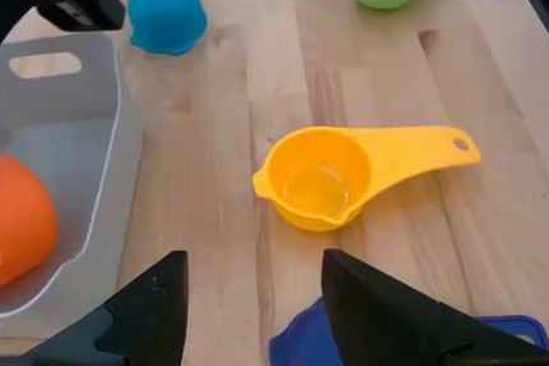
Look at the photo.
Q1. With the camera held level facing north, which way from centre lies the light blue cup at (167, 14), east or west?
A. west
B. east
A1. A.

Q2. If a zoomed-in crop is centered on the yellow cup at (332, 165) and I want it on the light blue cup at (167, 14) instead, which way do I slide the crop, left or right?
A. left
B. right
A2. A.

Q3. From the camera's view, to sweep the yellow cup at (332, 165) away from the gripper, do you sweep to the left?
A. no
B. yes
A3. A.

